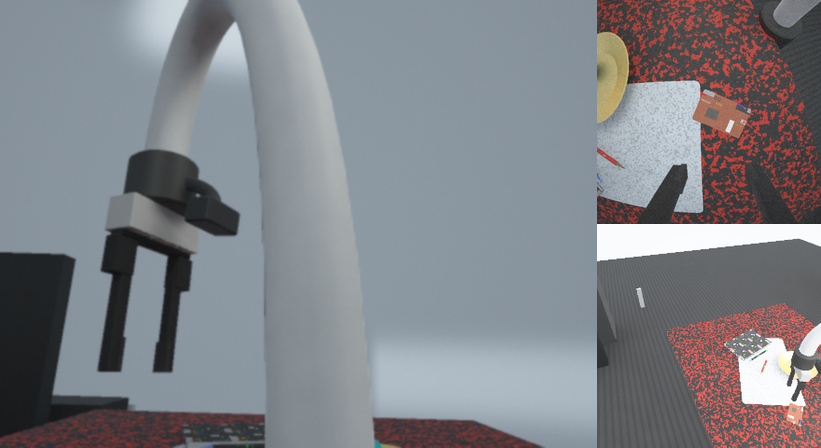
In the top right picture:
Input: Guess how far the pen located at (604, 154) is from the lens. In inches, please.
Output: Approx. 9.4in
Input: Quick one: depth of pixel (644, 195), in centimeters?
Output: Approx. 25.1cm
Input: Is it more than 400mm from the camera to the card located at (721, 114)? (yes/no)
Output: No
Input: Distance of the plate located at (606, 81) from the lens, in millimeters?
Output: Approx. 234mm
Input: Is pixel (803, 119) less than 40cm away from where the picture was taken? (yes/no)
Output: Yes
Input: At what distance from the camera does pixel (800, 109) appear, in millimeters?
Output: Approx. 240mm
